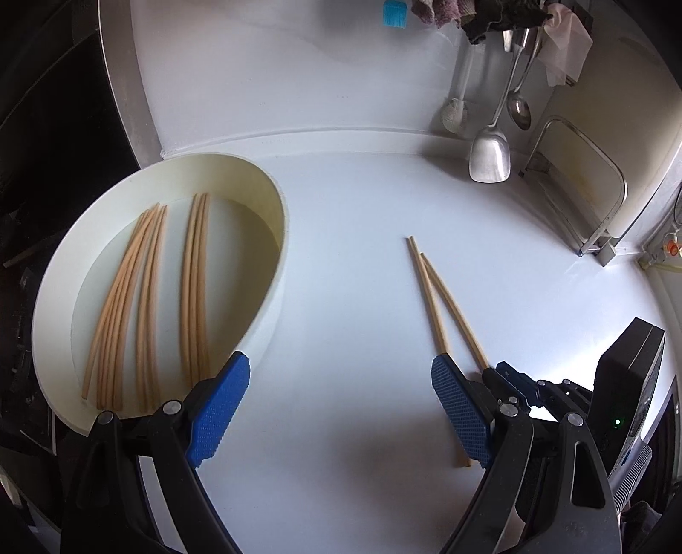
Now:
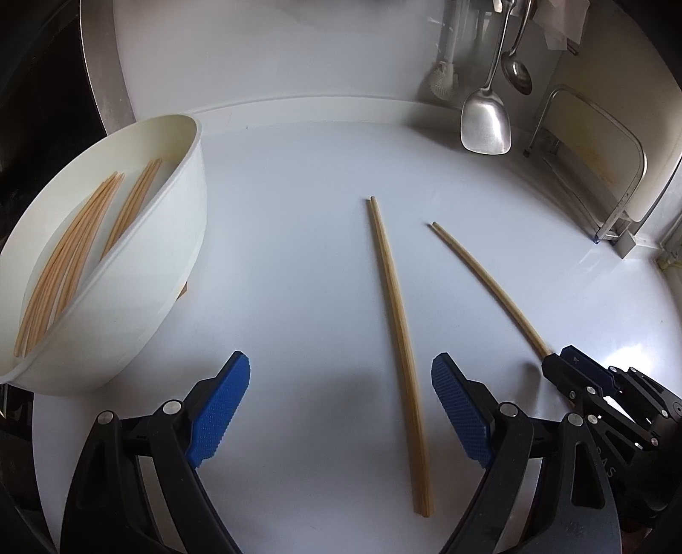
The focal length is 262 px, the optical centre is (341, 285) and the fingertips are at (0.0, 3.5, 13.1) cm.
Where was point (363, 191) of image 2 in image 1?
[394, 228]
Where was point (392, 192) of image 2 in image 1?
[415, 225]
